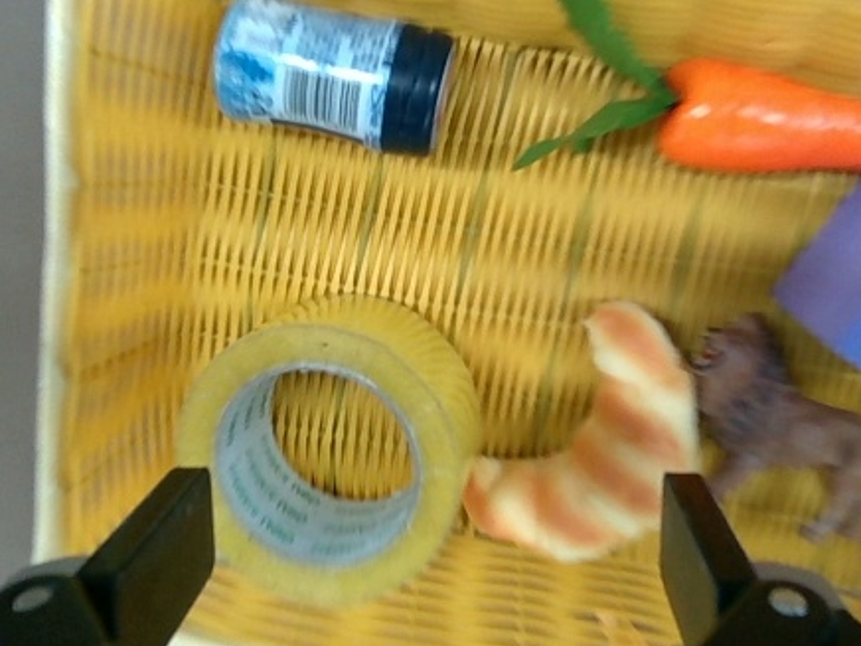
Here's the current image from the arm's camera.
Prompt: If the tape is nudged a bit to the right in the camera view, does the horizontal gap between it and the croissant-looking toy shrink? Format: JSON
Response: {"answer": "yes"}

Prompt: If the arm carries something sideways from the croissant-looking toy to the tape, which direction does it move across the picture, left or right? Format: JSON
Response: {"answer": "left"}

